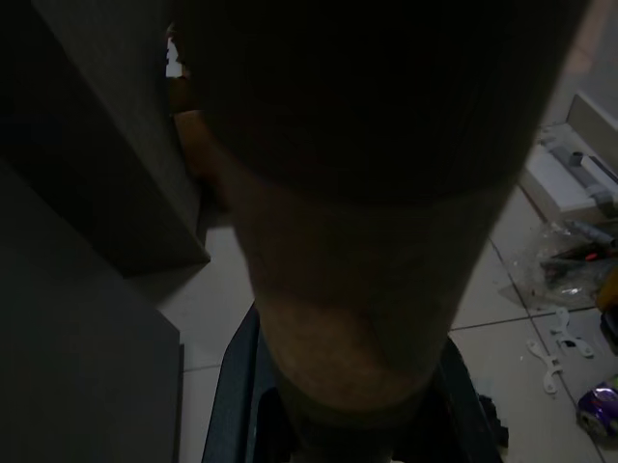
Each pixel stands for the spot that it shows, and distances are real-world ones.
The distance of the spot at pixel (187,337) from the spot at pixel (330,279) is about 935 millimetres.
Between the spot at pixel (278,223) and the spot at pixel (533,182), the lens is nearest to the spot at pixel (278,223).
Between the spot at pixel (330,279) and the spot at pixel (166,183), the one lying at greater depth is the spot at pixel (166,183).
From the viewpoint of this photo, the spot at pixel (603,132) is 946 millimetres away.
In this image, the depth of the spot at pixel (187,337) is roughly 903 millimetres.
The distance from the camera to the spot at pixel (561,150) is 912 millimetres.
